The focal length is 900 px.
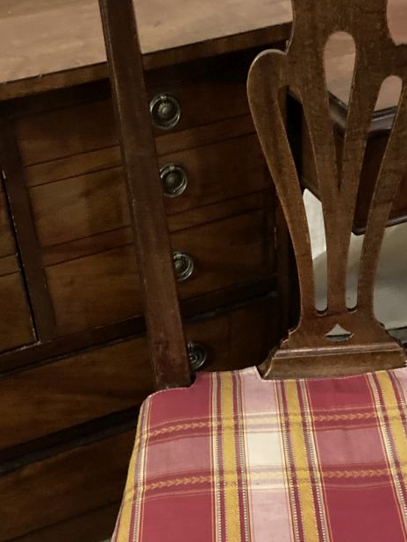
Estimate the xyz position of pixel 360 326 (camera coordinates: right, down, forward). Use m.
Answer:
(0.21, 0.07, 1.17)

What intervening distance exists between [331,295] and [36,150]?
42cm

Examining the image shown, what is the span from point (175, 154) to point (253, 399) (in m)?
0.35

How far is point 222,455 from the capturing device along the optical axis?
1.07m

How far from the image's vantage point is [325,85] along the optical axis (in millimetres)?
1040

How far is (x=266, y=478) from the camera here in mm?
1035

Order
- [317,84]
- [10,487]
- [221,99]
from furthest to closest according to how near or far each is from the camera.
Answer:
[10,487] → [221,99] → [317,84]

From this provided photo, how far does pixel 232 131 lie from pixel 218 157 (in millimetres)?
40

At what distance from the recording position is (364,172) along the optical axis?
115 cm

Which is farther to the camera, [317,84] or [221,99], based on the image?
[221,99]

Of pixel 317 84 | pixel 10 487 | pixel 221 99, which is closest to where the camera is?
pixel 317 84

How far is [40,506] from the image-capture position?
4.87 feet

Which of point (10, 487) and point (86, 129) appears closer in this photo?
point (86, 129)

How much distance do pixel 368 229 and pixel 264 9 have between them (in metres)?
0.32

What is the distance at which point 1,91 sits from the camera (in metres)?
1.07

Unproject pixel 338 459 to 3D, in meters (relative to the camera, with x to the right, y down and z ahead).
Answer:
(0.16, 0.23, 1.05)

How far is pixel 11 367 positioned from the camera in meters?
1.33

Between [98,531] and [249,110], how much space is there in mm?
836

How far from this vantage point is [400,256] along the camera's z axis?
2244 mm

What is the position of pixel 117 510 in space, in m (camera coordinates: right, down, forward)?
(-0.16, 0.43, 1.59)

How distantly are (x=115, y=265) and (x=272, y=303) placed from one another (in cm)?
28

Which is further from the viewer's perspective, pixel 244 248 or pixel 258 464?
pixel 244 248

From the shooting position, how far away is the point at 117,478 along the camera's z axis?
5.01 feet
